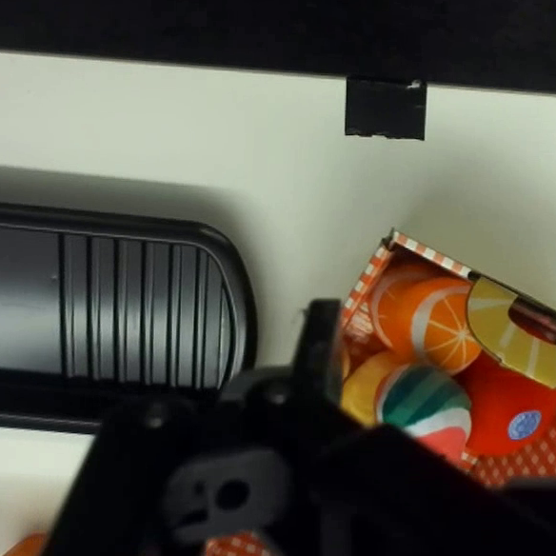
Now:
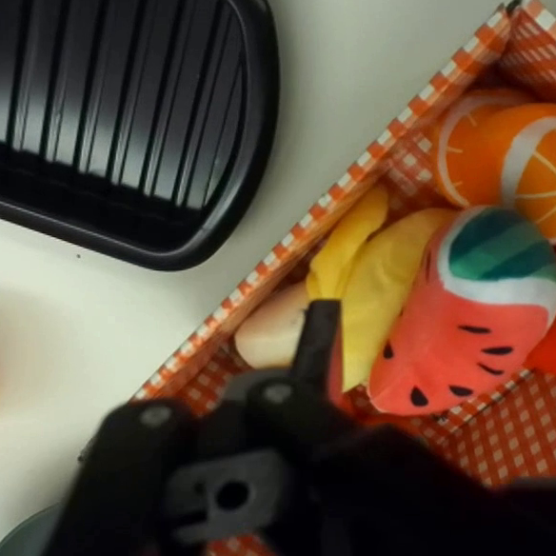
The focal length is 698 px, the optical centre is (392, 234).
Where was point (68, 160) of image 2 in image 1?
[110, 376]
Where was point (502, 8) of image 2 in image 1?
[384, 241]
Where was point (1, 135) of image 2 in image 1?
[57, 370]
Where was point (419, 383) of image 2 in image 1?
hidden
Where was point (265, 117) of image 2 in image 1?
[248, 320]
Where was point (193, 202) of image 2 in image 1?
[209, 384]
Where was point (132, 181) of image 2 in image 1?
[161, 379]
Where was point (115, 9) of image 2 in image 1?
[125, 266]
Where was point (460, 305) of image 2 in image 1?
hidden
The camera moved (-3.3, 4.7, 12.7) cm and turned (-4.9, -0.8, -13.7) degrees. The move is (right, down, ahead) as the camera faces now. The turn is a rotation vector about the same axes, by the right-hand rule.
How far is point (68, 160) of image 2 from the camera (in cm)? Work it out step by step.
In image 1: (110, 376)
Lens distortion: small
Without the rotation = (110, 376) rotated by (4.9, 0.8, 13.7) degrees = (106, 246)
Disparity in y = 246 - 160 = 86 px
Pixels from centre = 246 - 234 = 12 px
Depth = (focal length * move down - pixels from centre * move ahead) / disparity = (698 * 4.7 - 12 * 12.7) / 86 = (3280.6 - 152.4) / 86 = 3128.2 / 86 = 36.4 cm
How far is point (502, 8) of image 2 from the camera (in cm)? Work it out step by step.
In image 1: (384, 241)
Lens distortion: small
Without the rotation = (384, 241) rotated by (4.9, 0.8, 13.7) degrees = (399, 181)
Disparity in y = 181 - 8 = 173 px
Pixels from centre = 181 - 234 = -53 px
Depth = (focal length * move down - pixels from centre * move ahead) / disparity = (698 * 4.7 - (-53) * 12.7) / 173 = (3280.6 - (-673.1)) / 173 = 3953.7 / 173 = 22.9 cm
